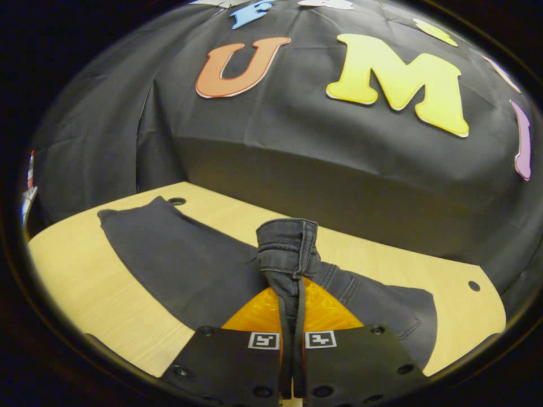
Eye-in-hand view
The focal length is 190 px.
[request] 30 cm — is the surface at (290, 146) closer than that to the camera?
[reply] no
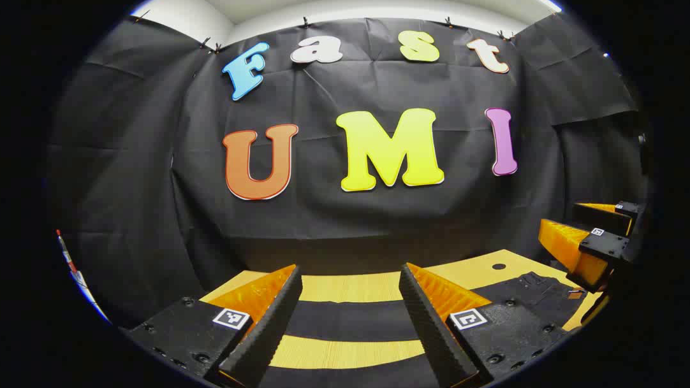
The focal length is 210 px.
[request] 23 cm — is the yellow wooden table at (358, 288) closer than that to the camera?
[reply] no
